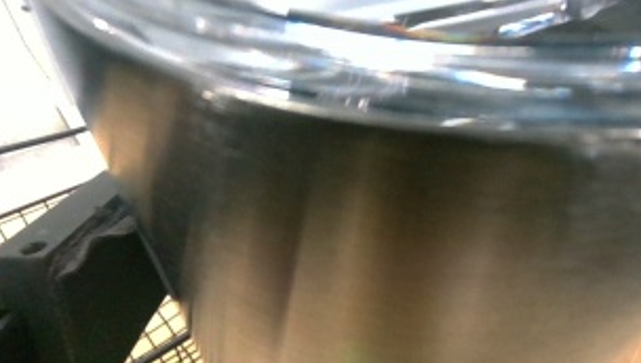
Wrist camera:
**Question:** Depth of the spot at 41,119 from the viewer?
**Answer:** approx. 1.64 m

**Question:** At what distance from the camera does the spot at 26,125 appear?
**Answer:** approx. 1.61 m

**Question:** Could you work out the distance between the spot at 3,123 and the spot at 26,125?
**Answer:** approx. 0.09 m

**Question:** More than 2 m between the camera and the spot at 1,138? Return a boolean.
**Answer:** false

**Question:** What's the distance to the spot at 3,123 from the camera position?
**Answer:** approx. 1.63 m

